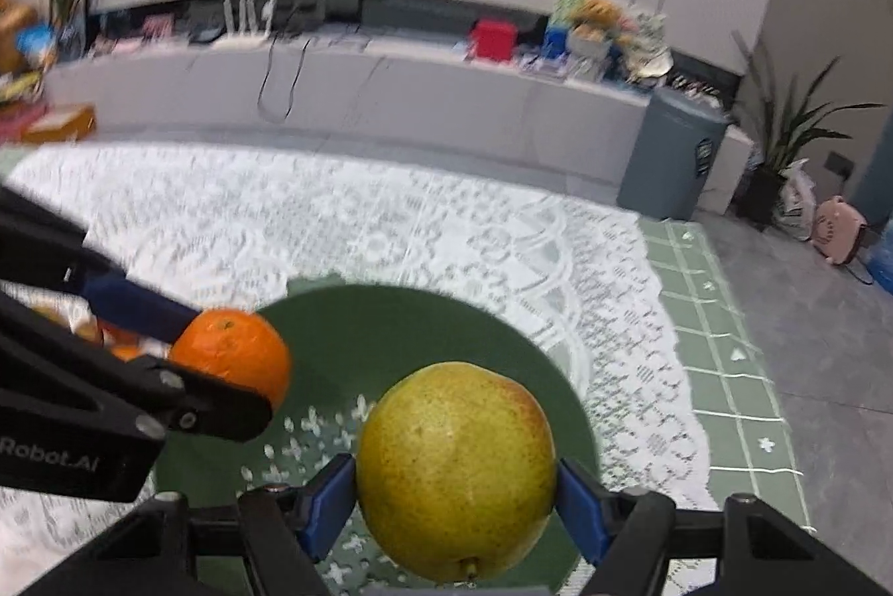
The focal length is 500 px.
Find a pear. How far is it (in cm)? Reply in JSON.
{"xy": [455, 447], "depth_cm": 11.9}
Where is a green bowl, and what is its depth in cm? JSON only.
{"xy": [356, 340], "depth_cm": 28.6}
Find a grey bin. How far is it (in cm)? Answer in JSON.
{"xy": [680, 136], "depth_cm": 120.4}
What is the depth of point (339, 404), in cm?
30.4
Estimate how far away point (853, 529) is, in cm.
75.6
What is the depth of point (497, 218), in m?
0.51
